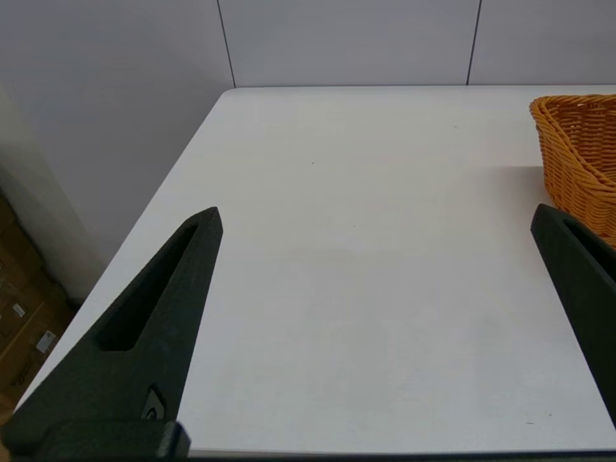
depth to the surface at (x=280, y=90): 70.5 cm
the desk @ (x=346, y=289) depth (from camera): 36.5 cm
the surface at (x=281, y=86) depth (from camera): 71.3 cm
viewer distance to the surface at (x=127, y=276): 39.9 cm
